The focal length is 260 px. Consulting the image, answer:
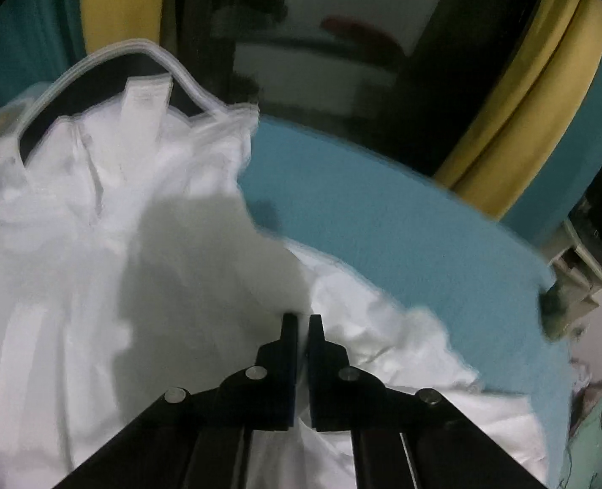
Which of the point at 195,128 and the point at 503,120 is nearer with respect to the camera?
the point at 195,128

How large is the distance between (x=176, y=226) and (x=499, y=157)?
63.9 centimetres

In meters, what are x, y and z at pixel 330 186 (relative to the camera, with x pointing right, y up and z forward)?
(0.026, 0.051, 0.223)

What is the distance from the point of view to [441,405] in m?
0.06

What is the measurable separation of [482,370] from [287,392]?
0.537 ft

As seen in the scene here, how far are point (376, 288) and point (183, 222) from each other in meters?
0.13

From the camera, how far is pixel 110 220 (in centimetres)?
15.2

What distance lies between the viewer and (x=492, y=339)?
0.521 ft

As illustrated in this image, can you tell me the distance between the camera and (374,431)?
53mm

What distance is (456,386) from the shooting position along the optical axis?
0.433ft

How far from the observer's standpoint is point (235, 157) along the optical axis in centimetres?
18.4

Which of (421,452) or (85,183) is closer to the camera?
(421,452)

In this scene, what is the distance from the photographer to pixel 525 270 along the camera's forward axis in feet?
0.71

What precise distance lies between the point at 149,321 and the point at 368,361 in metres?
0.13

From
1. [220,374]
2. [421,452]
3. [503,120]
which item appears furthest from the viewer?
[503,120]

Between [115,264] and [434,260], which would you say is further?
[434,260]

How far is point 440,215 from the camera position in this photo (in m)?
0.23

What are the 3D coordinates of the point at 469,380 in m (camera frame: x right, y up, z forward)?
(0.117, -0.092, 0.135)

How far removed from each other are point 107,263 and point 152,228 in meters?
0.04

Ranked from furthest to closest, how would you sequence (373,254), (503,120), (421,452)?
(503,120) > (373,254) > (421,452)

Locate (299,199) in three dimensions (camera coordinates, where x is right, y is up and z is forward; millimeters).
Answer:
(-1, 36, 206)

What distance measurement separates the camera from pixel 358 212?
209mm

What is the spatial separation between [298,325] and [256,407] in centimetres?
5.7
